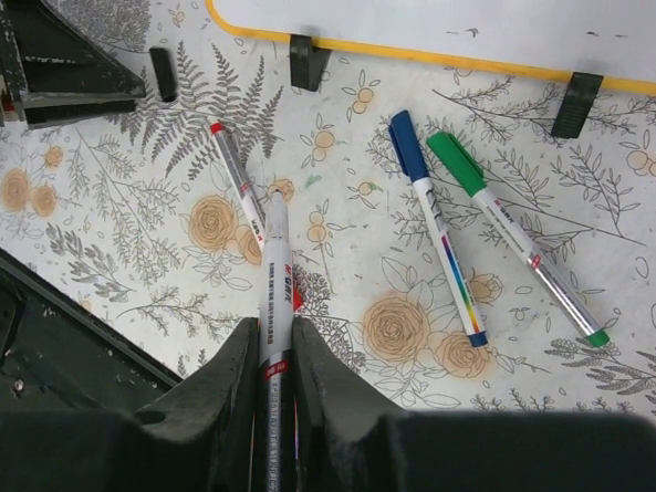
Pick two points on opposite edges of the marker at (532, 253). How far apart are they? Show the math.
Real size ≈ 14.1 cm
Opposite edges: (436, 134), (605, 343)
Size in pixels = √((605 − 436)² + (343 − 134)²) = 269 px
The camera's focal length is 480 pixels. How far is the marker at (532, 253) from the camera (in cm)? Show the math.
Distance from the camera = focal length × real size ÷ size in pixels = 480 × 14.1 ÷ 269 = 25.2 cm
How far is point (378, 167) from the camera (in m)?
0.295
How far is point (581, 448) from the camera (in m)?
0.032
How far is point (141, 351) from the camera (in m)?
0.374
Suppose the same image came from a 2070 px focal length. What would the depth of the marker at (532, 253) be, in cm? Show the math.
Distance from the camera = focal length × real size ÷ size in pixels = 2070 × 14.1 ÷ 269 = 108.5 cm
